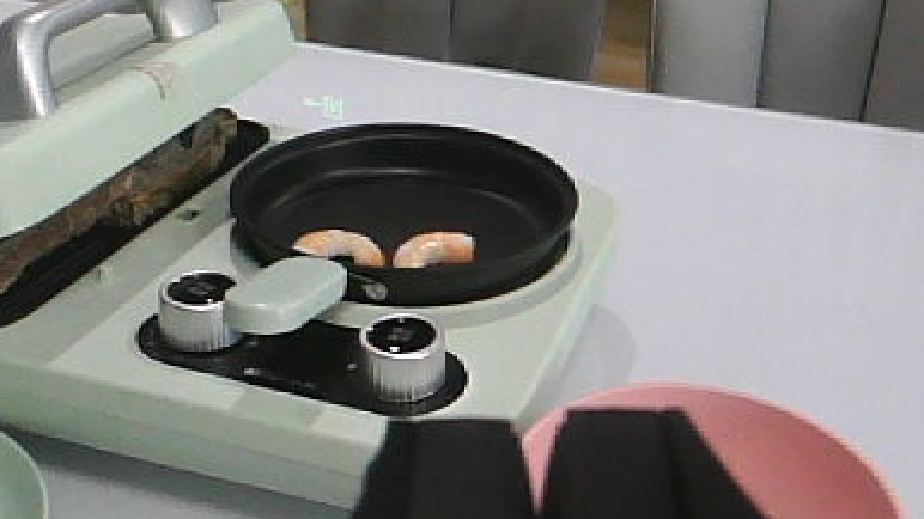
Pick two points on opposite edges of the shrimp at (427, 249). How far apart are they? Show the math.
Physical size ≈ 3.4 cm
Endpoints: (398, 249), (472, 249)
Size in pixels = 472 − 398 = 74 px
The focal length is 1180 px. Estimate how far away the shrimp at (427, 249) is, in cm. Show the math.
Distance from the camera = focal length × physical size / size in pixels = 1180 × 3.4 / 74 = 54.2 cm
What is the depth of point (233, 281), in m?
0.468
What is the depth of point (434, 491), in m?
0.097
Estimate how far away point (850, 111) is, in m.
1.343
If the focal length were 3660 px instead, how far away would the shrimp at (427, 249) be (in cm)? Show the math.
Distance from the camera = focal length × physical size / size in pixels = 3660 × 3.4 / 74 = 168.2 cm
